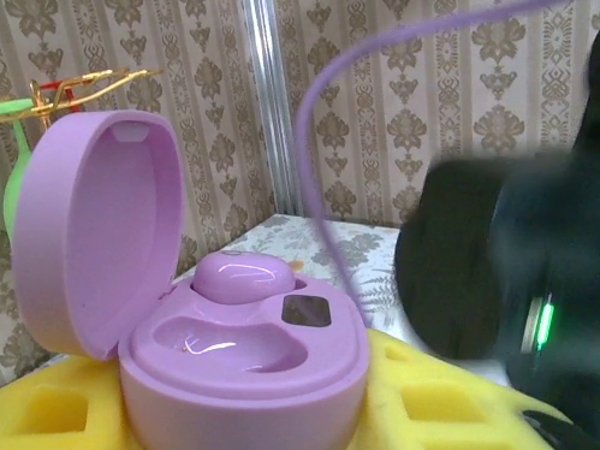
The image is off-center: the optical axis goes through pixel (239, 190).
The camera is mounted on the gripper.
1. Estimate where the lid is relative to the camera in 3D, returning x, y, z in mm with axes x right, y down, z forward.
-24, 6, 79
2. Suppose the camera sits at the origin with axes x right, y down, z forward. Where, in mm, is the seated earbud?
-2, 16, 89
